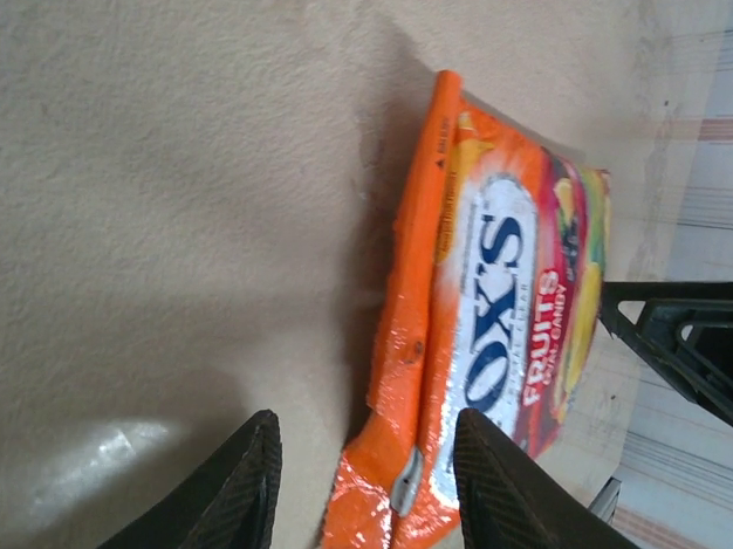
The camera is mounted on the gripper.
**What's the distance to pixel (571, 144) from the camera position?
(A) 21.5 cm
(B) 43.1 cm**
(A)

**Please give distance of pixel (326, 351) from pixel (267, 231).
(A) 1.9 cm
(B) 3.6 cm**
(B)

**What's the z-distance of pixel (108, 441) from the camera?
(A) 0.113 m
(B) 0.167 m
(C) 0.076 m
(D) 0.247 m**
(C)

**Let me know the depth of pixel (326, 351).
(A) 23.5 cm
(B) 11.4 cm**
(B)

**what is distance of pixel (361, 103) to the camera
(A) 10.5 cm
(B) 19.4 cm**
(A)

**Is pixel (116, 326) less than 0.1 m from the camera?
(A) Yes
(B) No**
(A)

